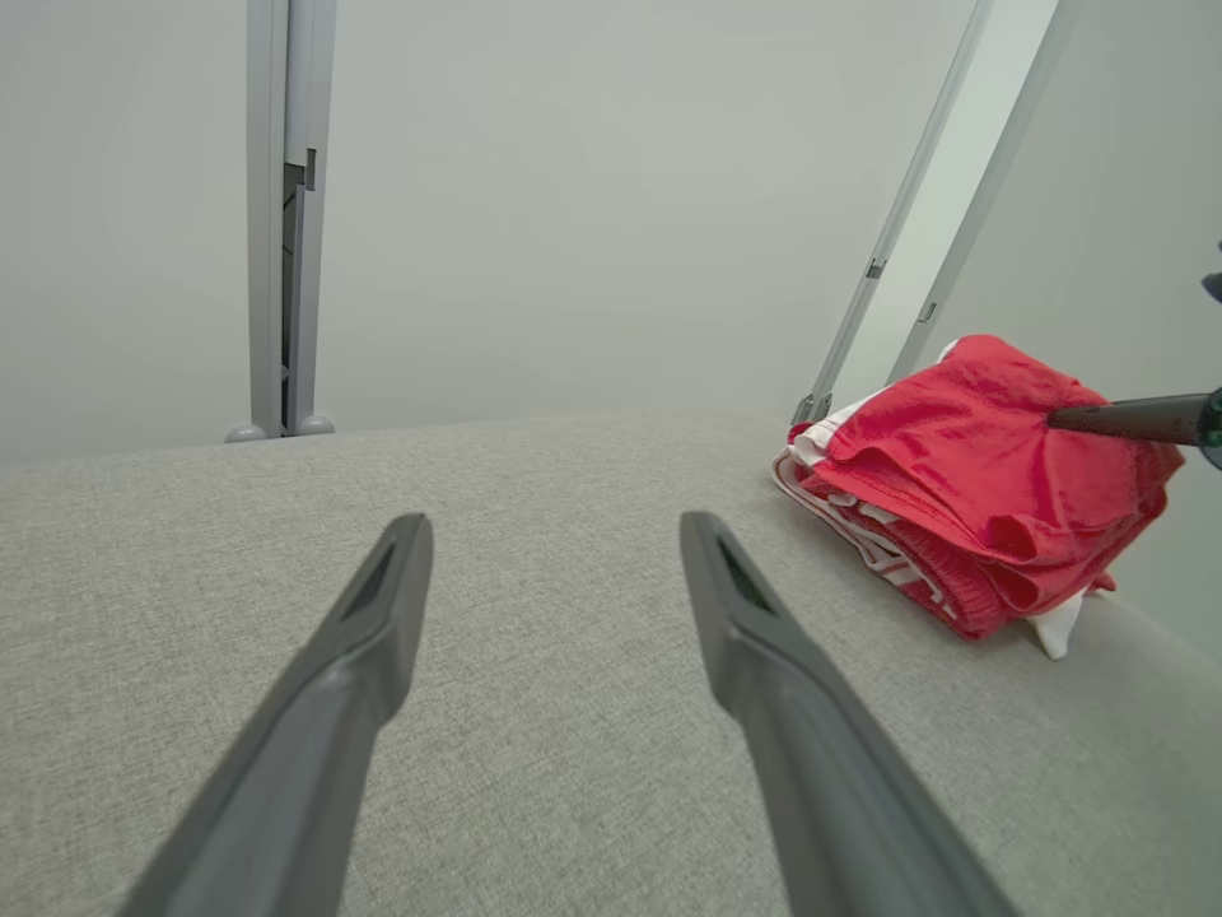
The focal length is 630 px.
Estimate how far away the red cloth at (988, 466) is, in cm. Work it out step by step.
Physical span ≈ 14.3 cm
Edge pixels: (899, 383), (1102, 573)
Span in pixels = √((1102 - 899)² + (573 - 383)²) = 278 px
Depth = focal length × physical span / span in pixels = 630 × 14.3 / 278 = 32.4 cm
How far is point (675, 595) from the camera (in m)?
0.294
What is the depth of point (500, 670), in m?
0.229
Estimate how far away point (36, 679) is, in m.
0.187
